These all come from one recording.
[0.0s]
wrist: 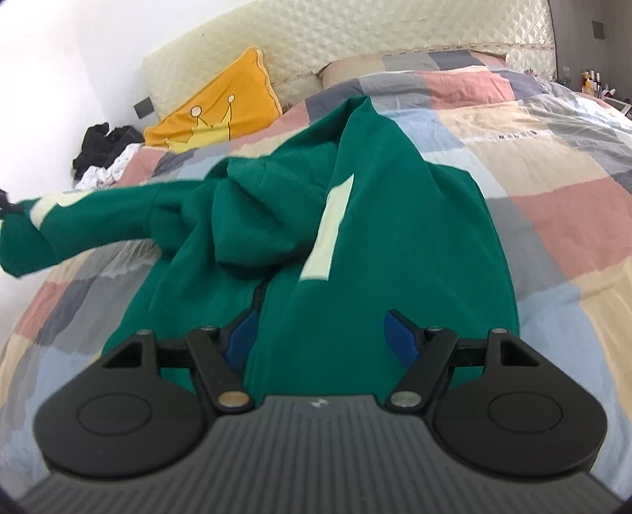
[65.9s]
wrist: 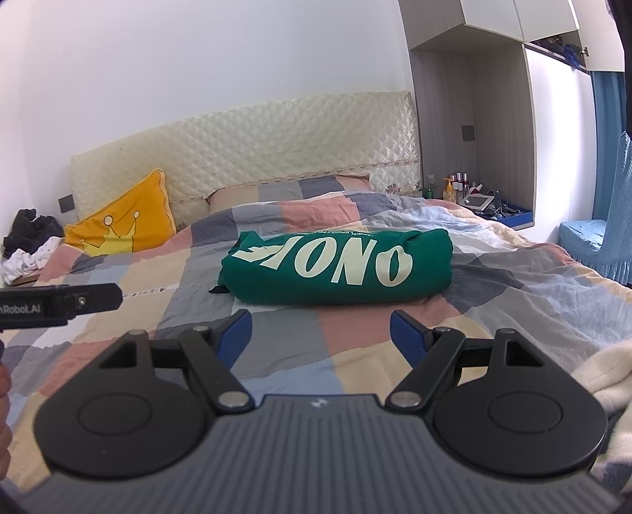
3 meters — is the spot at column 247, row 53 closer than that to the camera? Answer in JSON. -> {"answer": true}
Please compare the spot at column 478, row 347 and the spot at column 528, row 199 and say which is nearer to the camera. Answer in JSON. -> {"answer": "spot at column 478, row 347"}
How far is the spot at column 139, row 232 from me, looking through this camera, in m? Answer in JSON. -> {"answer_m": 1.039}
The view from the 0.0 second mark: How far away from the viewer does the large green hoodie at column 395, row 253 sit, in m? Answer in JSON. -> {"answer_m": 0.243}
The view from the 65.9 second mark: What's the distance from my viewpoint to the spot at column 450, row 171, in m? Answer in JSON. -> {"answer_m": 1.456}
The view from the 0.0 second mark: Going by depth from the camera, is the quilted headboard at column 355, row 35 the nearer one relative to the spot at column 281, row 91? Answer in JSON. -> {"answer": true}
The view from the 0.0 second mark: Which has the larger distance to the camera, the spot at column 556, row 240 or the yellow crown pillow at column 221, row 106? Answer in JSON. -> {"answer": "yellow crown pillow at column 221, row 106"}
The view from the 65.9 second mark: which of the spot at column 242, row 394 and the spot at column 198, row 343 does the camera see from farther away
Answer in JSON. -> {"answer": "spot at column 198, row 343"}
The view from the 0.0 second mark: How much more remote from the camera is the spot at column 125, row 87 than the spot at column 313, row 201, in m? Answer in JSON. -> {"answer_m": 0.826}
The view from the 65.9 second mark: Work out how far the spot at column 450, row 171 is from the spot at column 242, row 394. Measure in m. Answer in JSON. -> {"answer_m": 1.635}
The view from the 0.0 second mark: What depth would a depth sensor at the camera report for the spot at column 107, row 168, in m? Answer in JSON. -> {"answer_m": 1.117}
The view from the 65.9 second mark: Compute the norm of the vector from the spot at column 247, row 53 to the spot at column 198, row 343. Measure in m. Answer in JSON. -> {"answer_m": 1.457}
